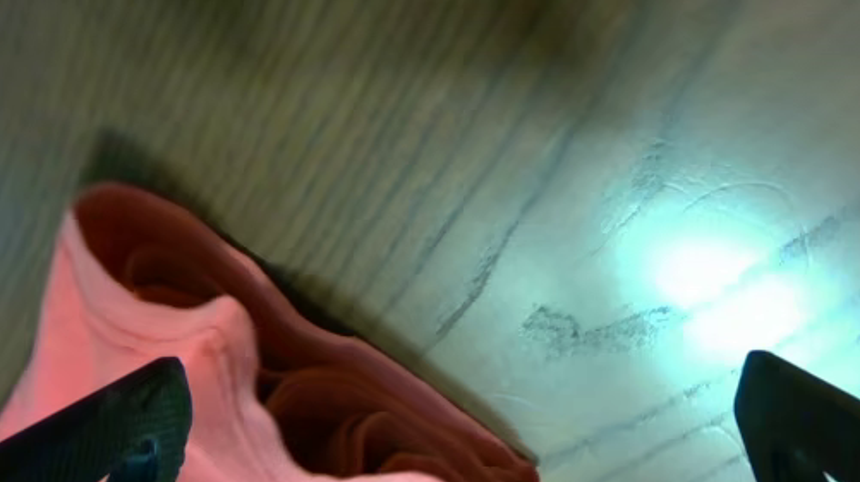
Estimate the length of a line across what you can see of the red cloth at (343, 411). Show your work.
Actual span ~ 16.4 cm
Edges: (42, 311), (536, 475)
Span in pixels = sqrt((536 - 42)**2 + (475 - 311)**2) = 521 px
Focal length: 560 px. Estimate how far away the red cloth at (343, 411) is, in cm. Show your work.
Depth = focal length * actual span / span in pixels = 560 * 16.4 / 521 = 17.6 cm
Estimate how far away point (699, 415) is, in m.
0.165
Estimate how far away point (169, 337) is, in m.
0.153
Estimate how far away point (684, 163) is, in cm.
13.7
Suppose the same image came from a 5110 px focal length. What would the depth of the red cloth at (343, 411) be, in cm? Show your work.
Depth = focal length * actual span / span in pixels = 5110 * 16.4 / 521 = 160.9 cm
